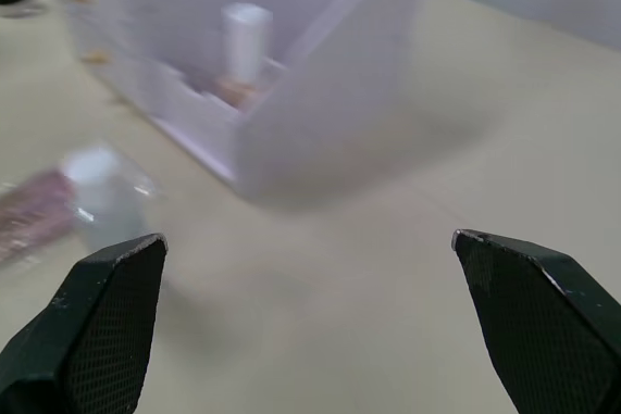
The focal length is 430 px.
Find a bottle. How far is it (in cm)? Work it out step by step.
Pixel: (107, 208)
Edge pixels: (73, 206), (133, 186)
Size in pixels = √((133 − 73)² + (206 − 186)²) = 63 px
Actual size ≈ 2.7 cm
Distance = focal length × actual size / size in pixels = 430 × 2.7 / 63 = 18.4 cm
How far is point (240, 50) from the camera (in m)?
0.265
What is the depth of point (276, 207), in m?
0.310
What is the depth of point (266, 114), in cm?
28.2
